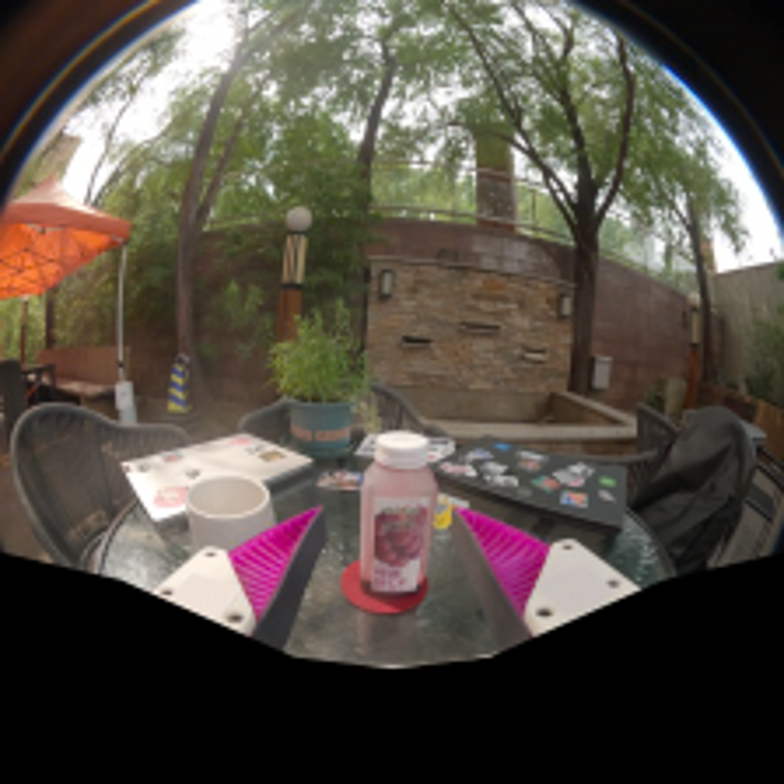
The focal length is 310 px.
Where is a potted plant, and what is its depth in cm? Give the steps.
Position in the image: (323, 372)
Endpoints: (286, 394), (366, 369)
Size in pixels = sqrt((366 - 286)**2 + (394 - 369)**2) = 84 px
Physical size ~ 16.9 cm
Distance = focal length * physical size / size in pixels = 310 * 16.9 / 84 = 62.4 cm
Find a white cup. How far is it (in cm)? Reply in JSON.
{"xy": [239, 502], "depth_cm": 27.8}
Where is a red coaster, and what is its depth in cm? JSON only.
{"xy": [348, 582], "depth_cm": 26.2}
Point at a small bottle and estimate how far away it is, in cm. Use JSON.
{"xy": [397, 491], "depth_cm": 22.4}
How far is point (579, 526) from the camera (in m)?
0.34
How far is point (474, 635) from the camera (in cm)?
19.3
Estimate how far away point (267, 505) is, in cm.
25.6
